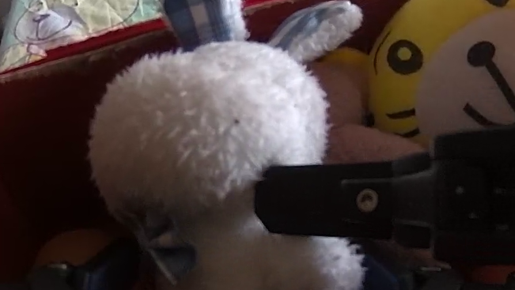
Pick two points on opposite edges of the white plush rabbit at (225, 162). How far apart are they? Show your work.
Physical span: about 6.4 cm
Edge pixels: (91, 164), (321, 161)
Apparent span = sqrt((321 - 91)^2 + (164 - 161)^2) = 230 px
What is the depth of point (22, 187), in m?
0.195
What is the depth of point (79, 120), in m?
0.180
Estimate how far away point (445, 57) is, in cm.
16.2
